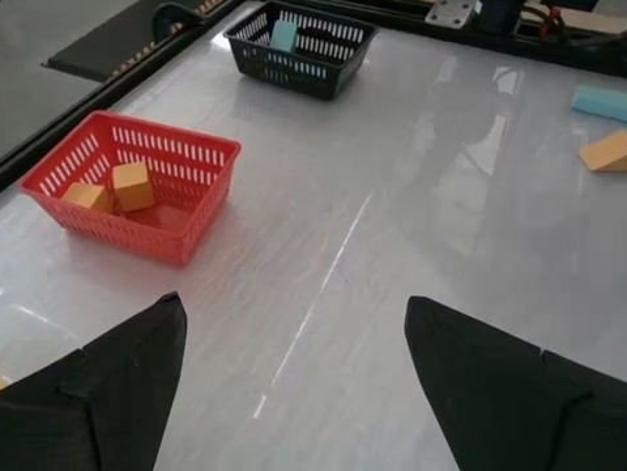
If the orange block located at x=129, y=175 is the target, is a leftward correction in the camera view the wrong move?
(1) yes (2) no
2
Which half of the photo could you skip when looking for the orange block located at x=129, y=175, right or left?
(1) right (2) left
1
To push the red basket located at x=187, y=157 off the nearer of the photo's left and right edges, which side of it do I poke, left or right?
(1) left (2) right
2
